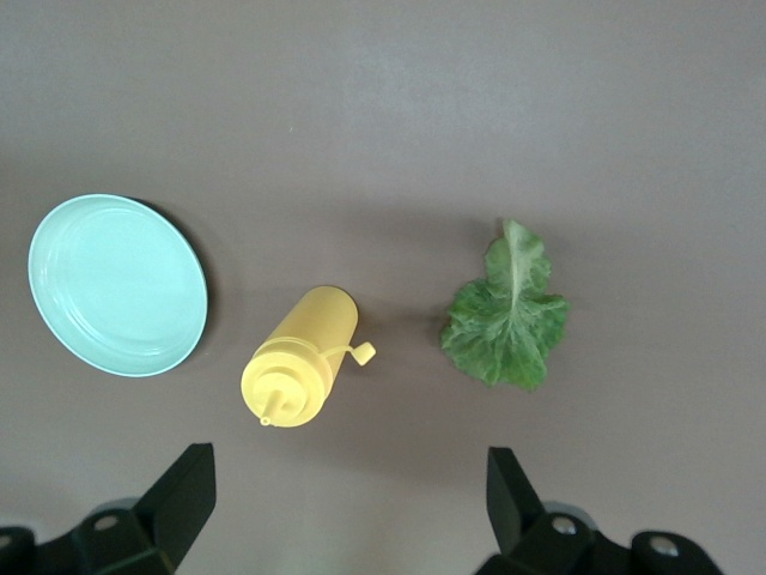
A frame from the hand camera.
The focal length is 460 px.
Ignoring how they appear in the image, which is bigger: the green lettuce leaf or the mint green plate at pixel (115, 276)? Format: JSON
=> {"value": "mint green plate"}
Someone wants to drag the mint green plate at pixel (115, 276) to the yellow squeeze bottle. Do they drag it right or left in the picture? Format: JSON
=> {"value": "right"}
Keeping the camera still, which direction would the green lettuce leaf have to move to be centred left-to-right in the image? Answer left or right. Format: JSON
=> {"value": "left"}
